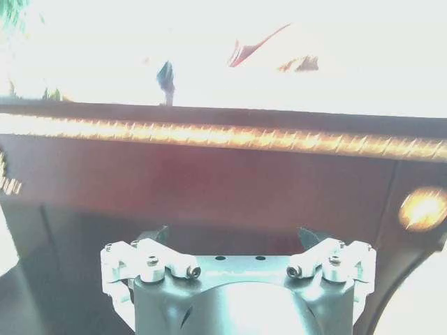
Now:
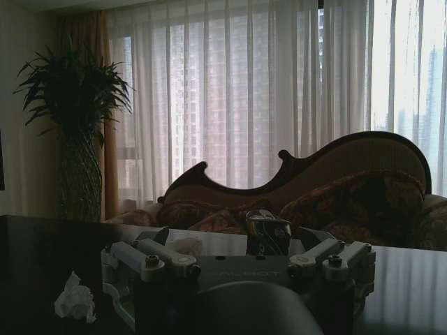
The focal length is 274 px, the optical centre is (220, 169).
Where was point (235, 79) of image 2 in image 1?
out of view
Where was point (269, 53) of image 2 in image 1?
out of view
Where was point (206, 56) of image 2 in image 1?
out of view
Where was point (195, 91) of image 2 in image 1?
out of view
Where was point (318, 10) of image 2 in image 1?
out of view
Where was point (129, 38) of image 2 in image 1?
out of view
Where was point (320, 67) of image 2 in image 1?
out of view
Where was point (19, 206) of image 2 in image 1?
out of view
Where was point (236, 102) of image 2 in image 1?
out of view
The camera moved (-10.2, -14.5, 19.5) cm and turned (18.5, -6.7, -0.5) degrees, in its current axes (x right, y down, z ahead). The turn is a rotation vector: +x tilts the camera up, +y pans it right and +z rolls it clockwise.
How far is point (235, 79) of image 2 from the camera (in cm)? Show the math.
In image 1: out of view, so can't triangulate
Estimated depth ≈ 234.1 cm
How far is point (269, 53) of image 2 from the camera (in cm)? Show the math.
In image 1: out of view, so can't triangulate
Estimated depth ≈ 224.8 cm
